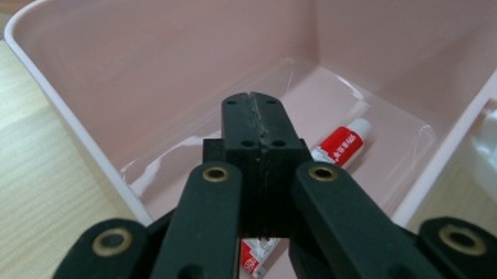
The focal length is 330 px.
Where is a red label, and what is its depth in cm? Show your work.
Location: (342, 144)
Edges: (330, 134), (353, 156)
Apparent size = sqrt((353 - 330)^2 + (156 - 134)^2) = 32 px
Physical size ≈ 2.1 cm
Depth = focal length * physical size / apparent size = 330 * 2.1 / 32 = 21.7 cm
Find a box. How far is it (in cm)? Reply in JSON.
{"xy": [365, 17], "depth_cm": 26.4}
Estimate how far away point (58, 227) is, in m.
0.209
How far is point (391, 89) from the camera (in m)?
0.272
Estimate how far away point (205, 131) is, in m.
0.259
